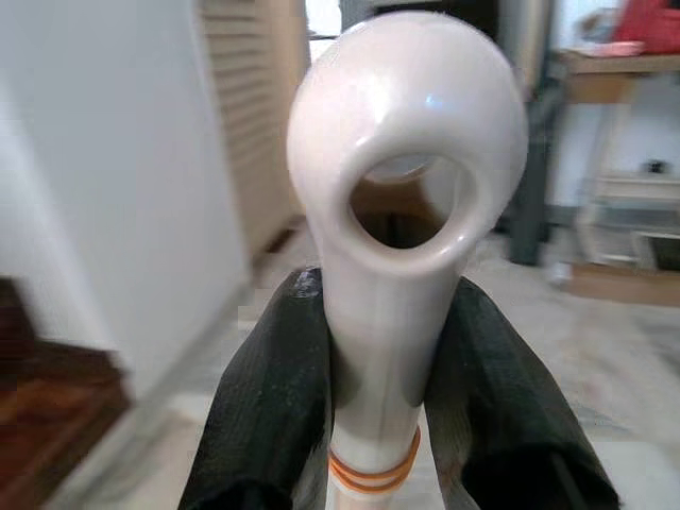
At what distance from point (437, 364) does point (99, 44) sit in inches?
40.66

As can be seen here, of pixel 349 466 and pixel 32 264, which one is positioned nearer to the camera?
pixel 349 466

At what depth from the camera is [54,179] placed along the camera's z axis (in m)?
0.828

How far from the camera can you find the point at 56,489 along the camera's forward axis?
2.729 ft

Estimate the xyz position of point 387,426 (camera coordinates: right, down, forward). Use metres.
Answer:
(0.008, 0.036, 0.089)

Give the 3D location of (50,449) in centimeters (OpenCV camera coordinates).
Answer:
(-56.3, 37.5, 81.2)

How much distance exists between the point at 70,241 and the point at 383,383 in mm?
956

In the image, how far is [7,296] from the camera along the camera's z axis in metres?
0.916

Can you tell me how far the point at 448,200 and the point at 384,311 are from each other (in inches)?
0.75

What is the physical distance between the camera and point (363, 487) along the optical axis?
10.4 centimetres

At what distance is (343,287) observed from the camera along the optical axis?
6.4cm

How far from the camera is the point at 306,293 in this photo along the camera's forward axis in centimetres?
7.7

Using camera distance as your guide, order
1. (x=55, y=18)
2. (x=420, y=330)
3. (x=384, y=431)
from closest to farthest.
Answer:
1. (x=420, y=330)
2. (x=384, y=431)
3. (x=55, y=18)

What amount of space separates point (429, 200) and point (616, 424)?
112.4 cm

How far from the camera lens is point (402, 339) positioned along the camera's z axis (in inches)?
2.71

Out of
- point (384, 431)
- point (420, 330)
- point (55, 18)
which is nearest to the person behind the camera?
point (420, 330)

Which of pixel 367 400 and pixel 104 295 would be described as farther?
pixel 104 295

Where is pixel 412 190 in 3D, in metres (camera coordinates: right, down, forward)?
(0.010, -0.009, 0.066)

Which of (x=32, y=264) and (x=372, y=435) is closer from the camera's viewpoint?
(x=372, y=435)

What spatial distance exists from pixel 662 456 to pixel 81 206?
4.199 feet

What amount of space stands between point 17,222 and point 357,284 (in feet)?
3.332

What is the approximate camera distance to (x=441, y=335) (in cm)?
7.6

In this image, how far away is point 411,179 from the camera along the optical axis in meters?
0.065
